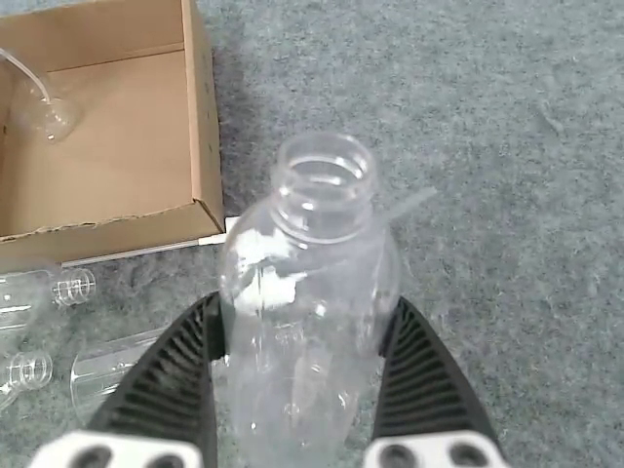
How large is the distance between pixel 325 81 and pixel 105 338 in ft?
0.72

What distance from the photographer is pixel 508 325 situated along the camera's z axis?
0.24 m

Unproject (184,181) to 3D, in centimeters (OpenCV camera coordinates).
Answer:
(-9.0, -3.4, 28.7)

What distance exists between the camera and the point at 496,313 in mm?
242

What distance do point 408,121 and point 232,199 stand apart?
0.13m

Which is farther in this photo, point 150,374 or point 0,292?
point 0,292

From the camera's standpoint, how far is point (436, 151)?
28.7 centimetres

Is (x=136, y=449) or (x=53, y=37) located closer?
(x=136, y=449)

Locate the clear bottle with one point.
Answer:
(313,244)

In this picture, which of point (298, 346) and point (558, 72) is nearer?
point (298, 346)

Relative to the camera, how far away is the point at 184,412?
0.09m

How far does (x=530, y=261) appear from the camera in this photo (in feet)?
0.83

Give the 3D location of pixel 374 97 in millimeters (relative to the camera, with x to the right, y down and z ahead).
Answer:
(37, -96, 307)

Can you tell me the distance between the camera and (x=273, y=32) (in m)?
0.34

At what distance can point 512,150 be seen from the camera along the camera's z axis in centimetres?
28.4

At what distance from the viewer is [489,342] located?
9.30 inches

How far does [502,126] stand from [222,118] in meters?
0.19

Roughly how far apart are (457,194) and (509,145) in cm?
5.1
